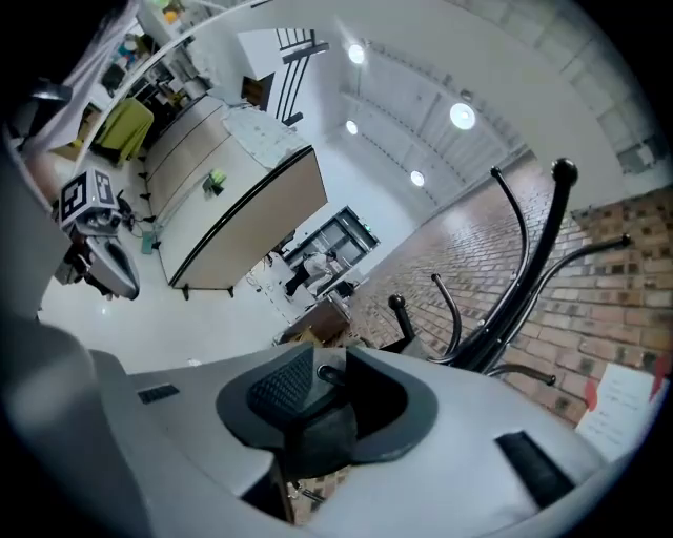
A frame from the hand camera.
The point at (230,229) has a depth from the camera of 1.136 m.
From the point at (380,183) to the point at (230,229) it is 4.580 m.
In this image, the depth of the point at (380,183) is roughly 4.424 m.
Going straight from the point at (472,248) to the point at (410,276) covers 0.749 m.
